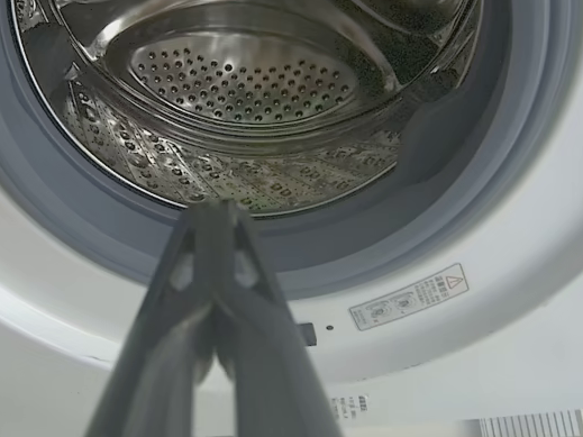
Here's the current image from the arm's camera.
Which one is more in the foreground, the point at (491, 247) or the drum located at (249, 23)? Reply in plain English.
Going with the point at (491, 247).
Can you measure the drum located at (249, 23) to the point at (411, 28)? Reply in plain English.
That's roughly 191mm.
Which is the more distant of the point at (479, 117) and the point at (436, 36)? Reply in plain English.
Looks like the point at (436, 36).
